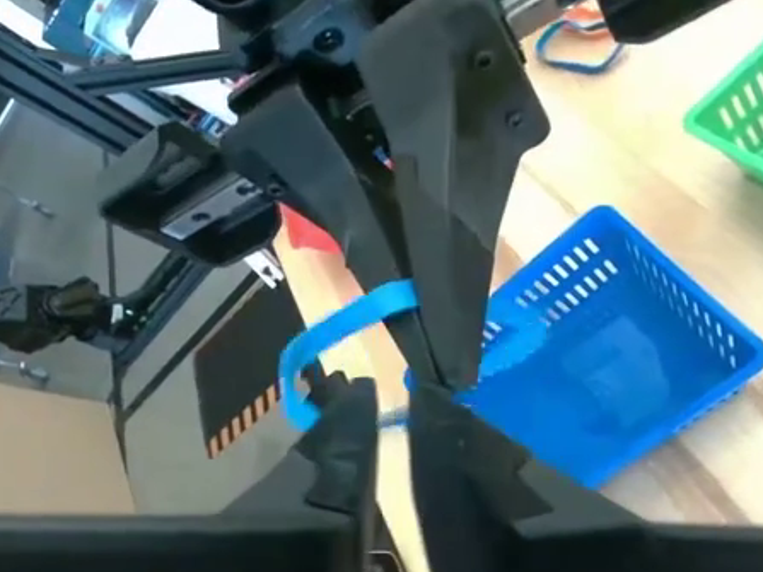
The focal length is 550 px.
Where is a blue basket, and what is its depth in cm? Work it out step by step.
Position in the image: (646, 356)
Edges: (510, 280), (679, 430)
Span in the image = sqrt((679 - 510)^2 + (430 - 280)^2) = 226 px
Actual span: about 11.2 cm
Distance from the camera = focal length * actual span / span in the image = 550 * 11.2 / 226 = 27.3 cm
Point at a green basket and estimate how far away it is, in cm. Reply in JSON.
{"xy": [734, 122], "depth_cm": 28.0}
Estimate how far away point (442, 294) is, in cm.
11.9
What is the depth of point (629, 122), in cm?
35.9
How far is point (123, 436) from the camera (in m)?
2.324
